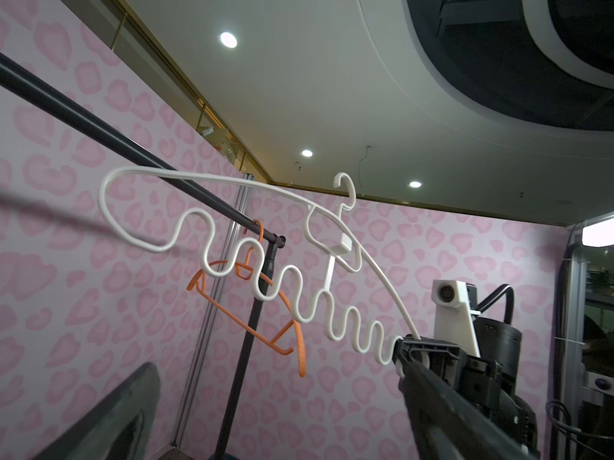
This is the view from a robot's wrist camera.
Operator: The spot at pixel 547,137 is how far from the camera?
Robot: 1966 mm.
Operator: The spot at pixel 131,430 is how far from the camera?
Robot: 75 mm.
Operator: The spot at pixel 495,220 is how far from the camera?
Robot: 817 mm.
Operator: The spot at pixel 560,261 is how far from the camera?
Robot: 759 mm.
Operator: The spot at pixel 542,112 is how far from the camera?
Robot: 2017 mm.
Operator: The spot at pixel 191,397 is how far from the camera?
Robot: 885 mm.
